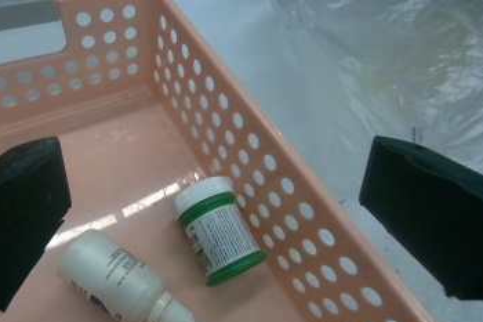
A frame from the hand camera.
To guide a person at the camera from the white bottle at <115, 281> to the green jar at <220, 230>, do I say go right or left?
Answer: Right.
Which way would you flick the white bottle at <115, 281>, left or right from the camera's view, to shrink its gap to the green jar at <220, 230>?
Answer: Right.
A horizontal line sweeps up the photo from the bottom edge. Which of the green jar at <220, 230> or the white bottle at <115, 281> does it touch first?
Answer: The white bottle.
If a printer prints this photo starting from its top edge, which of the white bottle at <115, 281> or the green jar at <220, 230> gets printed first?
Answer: The green jar.
